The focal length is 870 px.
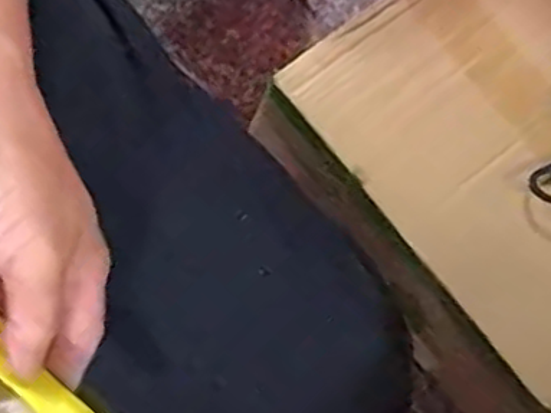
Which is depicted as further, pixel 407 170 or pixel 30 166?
pixel 407 170

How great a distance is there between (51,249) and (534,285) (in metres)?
0.47

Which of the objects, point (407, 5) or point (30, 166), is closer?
point (30, 166)

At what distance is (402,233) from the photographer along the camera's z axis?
0.69 metres

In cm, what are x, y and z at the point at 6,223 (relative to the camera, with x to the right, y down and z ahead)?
(-9.1, 0.6, 28.7)

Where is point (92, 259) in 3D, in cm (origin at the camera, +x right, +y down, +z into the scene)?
(-6.9, 2.0, 32.6)

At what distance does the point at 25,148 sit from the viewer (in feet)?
0.94

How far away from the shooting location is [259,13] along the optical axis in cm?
86.5

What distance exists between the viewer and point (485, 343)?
0.67 metres

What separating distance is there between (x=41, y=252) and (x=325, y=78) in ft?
1.40

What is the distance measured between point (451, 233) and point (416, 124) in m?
0.09

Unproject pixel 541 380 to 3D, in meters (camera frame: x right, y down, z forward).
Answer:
(0.189, 0.126, 0.672)

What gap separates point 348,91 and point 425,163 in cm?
8.0

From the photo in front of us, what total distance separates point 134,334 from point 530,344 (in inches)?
11.65

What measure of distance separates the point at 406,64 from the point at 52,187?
451 mm

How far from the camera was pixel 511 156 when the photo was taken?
0.70 m

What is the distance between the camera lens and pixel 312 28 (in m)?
0.87

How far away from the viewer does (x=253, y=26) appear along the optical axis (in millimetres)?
863

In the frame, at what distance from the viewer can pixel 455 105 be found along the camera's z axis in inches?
27.54

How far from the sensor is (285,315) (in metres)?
0.70

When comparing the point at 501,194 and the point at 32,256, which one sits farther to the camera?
the point at 501,194
